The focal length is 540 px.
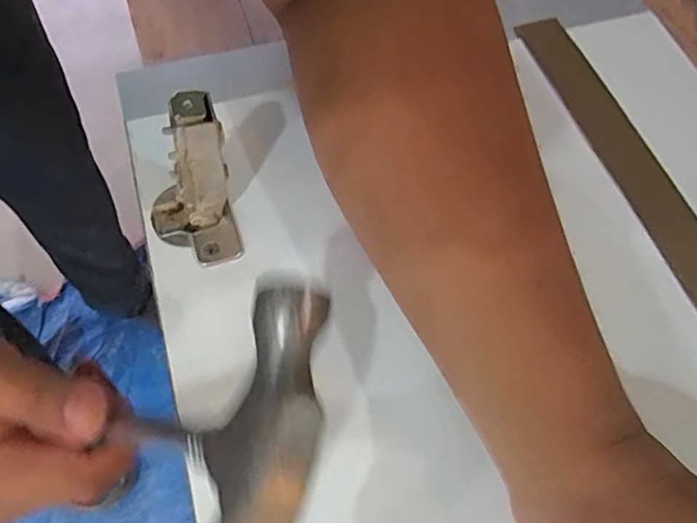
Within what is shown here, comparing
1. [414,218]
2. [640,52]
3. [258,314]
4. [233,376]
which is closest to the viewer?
[258,314]

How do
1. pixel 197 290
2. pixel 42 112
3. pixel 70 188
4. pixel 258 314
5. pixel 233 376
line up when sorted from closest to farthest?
1. pixel 258 314
2. pixel 233 376
3. pixel 197 290
4. pixel 42 112
5. pixel 70 188

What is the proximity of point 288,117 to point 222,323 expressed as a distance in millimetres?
120

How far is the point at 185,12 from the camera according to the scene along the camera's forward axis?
358 mm

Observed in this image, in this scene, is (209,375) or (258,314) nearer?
(258,314)

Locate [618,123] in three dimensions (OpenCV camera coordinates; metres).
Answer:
(0.149, -0.076, 0.300)

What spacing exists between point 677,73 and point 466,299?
232 mm

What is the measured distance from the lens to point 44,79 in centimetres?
56.5

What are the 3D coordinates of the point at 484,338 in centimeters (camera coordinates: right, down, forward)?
(4.7, 2.6, 18.6)

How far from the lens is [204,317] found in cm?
23.9

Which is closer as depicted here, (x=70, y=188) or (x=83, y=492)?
(x=83, y=492)

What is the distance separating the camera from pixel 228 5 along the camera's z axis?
36.1cm

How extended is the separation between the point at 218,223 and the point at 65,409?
0.102 m

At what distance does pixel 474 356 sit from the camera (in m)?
0.188

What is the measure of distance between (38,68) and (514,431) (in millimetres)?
585

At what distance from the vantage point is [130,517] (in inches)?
35.06

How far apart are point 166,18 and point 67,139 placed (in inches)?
13.70

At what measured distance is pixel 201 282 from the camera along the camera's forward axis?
0.248 meters

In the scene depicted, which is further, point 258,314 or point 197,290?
point 197,290

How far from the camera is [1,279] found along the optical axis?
1.046 m

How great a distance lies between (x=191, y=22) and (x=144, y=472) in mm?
794

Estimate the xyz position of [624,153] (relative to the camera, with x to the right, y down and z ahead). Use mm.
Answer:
(150, -59, 297)

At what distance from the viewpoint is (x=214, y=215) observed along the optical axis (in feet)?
0.852
